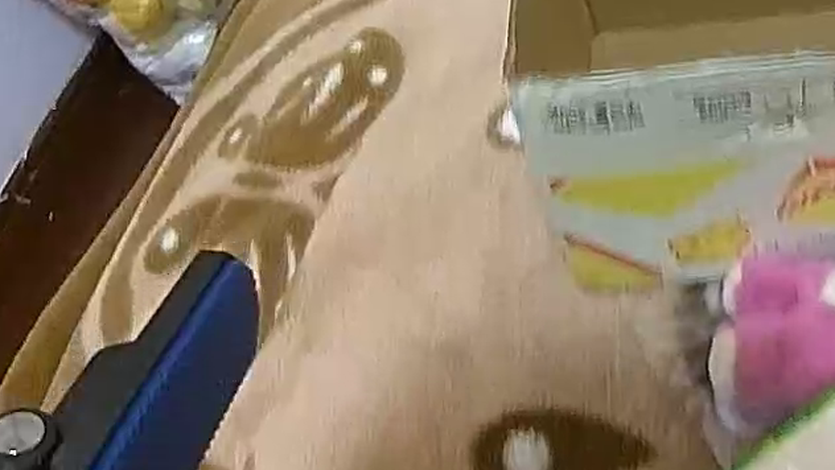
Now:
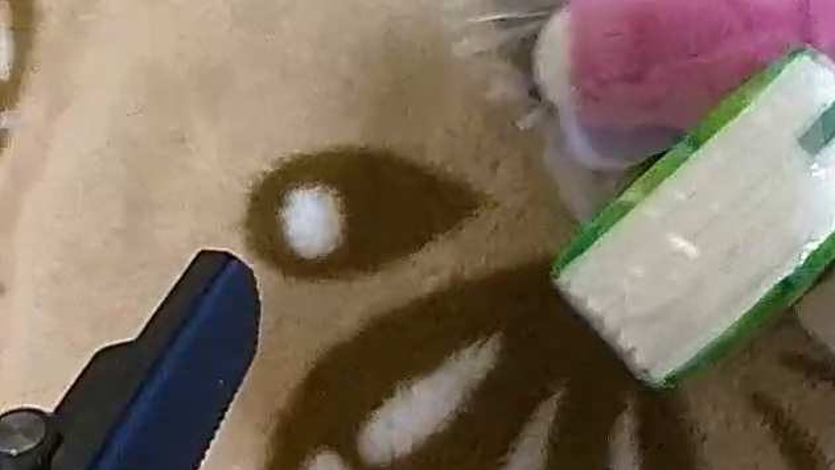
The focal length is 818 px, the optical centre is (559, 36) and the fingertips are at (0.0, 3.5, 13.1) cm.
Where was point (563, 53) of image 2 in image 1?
[727, 361]
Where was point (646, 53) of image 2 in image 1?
[782, 361]
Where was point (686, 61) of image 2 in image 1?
[808, 366]
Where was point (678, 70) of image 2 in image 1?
[802, 372]
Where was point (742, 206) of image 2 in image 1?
[833, 456]
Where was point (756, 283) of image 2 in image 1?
out of view
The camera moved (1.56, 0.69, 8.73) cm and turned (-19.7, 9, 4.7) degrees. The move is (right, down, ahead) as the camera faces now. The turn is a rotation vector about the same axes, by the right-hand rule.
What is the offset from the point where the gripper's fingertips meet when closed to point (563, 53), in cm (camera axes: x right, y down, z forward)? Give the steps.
Match in image 1: (727, 361)
Lens distortion: too large to triangulate
Depth ≈ 15.5 cm
Right of the camera = (x − centre x) × depth ÷ focal length = (563 − 559) × 15.5 ÷ 818 = 0.1 cm
Down from the camera = (y − centre y) × depth ÷ focal length = (53 − 36) × 15.5 ÷ 818 = 0.3 cm
From the fingertips = (right, down, depth) − fingertips = (0.1, 0.3, 15.5) − (0.0, 3.5, 13.1) = (0.1, -3.2, 2.4) cm
Between the fingers? no
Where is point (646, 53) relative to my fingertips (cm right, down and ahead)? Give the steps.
Match in image 1: (782, 361)
Lens distortion: too large to triangulate
Depth ≈ 15.3 cm
Right of the camera = (x − centre x) × depth ÷ focal length = (646 − 559) × 15.3 ÷ 818 = 1.6 cm
Down from the camera = (y − centre y) × depth ÷ focal length = (53 − 36) × 15.3 ÷ 818 = 0.3 cm
From the fingertips = (right, down, depth) − fingertips = (1.6, 0.3, 15.3) − (0.0, 3.5, 13.1) = (1.6, -3.2, 2.2) cm
Between the fingers? no
